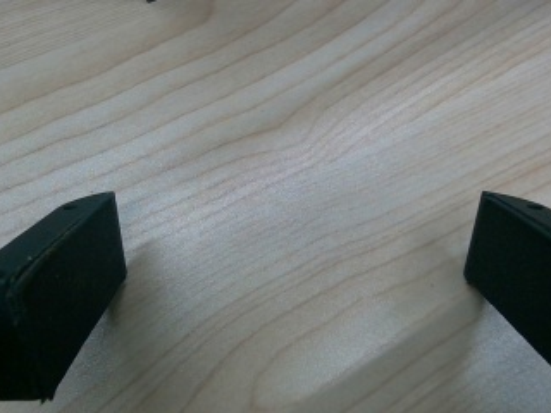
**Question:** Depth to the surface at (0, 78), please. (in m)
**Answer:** 0.116 metres

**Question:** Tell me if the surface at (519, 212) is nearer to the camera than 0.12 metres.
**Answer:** yes

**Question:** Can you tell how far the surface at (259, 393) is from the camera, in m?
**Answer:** 0.083 metres

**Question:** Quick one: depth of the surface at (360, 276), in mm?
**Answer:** 96 millimetres

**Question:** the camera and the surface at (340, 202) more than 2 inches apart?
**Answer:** yes

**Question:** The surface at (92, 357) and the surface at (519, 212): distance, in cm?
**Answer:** 9.7 centimetres

